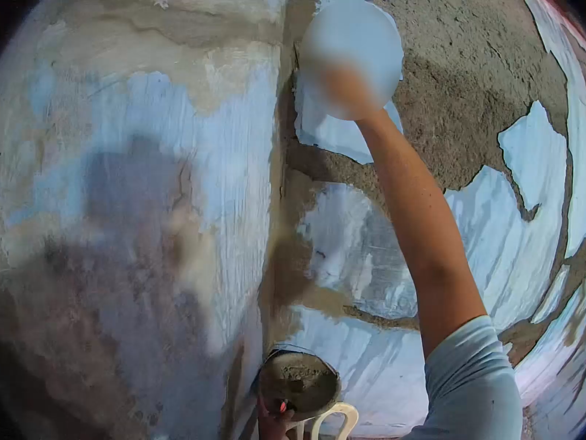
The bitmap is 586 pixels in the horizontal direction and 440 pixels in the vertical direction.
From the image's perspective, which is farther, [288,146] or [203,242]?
[288,146]

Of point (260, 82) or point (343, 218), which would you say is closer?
point (260, 82)

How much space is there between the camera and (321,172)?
18.86 inches

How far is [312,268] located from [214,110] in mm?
435

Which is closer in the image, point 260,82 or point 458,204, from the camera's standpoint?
point 260,82

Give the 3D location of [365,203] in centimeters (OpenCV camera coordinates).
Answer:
(15.8, -3.6, 47.1)

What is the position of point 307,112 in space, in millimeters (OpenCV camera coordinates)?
(29, -224, 431)

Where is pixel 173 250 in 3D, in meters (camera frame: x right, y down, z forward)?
(-0.119, 0.029, 0.200)

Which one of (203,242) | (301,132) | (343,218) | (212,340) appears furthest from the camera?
(343,218)

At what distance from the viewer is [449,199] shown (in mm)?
412

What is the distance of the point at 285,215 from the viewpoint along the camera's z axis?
523mm

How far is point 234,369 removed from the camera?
39.6 cm

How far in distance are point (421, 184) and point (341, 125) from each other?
24.8 centimetres

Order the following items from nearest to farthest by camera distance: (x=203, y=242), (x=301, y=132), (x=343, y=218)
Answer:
(x=203, y=242) < (x=301, y=132) < (x=343, y=218)

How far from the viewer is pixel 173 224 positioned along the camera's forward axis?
0.195 m

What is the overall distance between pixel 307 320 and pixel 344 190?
394mm

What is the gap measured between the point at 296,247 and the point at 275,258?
0.226 ft

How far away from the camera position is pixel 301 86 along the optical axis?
412mm

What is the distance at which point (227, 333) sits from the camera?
35.2cm

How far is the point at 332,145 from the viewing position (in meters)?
0.449

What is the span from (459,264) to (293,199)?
370 millimetres

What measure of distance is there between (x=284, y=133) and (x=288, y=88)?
10.1cm

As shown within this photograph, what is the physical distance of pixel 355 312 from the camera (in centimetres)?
56.8
